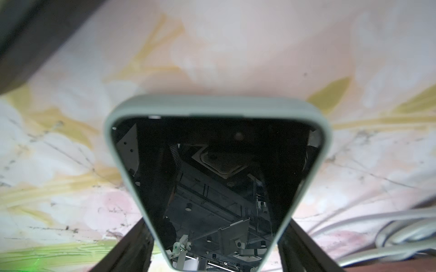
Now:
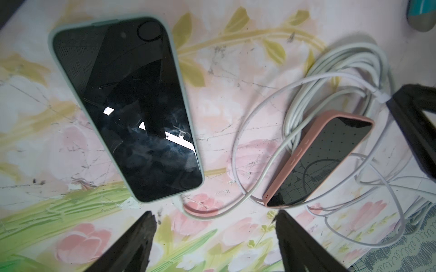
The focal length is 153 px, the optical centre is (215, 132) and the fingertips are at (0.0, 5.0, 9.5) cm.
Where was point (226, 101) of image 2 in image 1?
[330, 192]
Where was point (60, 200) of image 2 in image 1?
[92, 243]
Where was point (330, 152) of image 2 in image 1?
out of view
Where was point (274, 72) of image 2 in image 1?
[429, 170]
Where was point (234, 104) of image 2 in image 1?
[339, 196]
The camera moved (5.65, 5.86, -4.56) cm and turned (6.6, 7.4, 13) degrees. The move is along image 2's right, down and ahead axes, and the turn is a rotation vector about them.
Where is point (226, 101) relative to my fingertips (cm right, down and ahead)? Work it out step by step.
Match in image 1: (330, 192)
Lens distortion: small
Without the rotation = (330, 192) rotated by (-6.6, -7.4, -13) degrees = (317, 182)
Shift in x = 317 - 226 = 91 px
Pixels from centre = 317 - 215 = 102 px
Depth = (focal length * move right - pixels from centre * move ahead) / shift = (153 * 5.65 - 102 * (-4.56)) / 91 = (864.45 - (-465.12)) / 91 = 1329.57 / 91 = 14.6 cm
Right of the camera ~ 1.1 cm
Down from the camera ~ -2.7 cm
From the fingertips = (right, down, depth) - fingertips = (1.1, -2.7, 14.6) - (0.0, 5.0, 9.5) = (1.1, -7.7, 5.1) cm
Is that point where the fingertips would close? no
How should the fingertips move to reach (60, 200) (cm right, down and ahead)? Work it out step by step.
Match in image 1: (92, 243)
Lens distortion: small
Without the rotation = (92, 243) rotated by (-6.6, -7.4, -13) degrees = (77, 324)
Shift in y = 324 - 200 = 124 px
Pixels from centre = 324 - 132 = 192 px
Depth = (focal length * move down - pixels from centre * move ahead) / shift = (153 * 5.86 - 192 * (-4.56)) / 124 = (896.58 - (-875.52)) / 124 = 1772.1 / 124 = 14.3 cm
Right of the camera ~ -14.5 cm
Down from the camera ~ 6.0 cm
From the fingertips = (right, down, depth) - fingertips = (-14.5, 6.0, 14.3) - (0.0, 5.0, 9.5) = (-14.5, 1.0, 4.8) cm
Is that point where the fingertips would close? no
